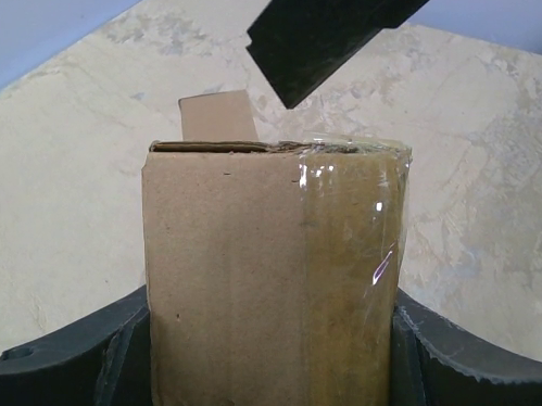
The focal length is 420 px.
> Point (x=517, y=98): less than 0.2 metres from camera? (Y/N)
N
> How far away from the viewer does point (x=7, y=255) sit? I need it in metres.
0.418 metres
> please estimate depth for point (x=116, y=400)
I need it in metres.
0.087 metres
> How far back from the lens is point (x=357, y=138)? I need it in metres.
0.459 metres
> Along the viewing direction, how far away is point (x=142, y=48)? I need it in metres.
0.637 metres
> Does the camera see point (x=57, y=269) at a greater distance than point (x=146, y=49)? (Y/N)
N
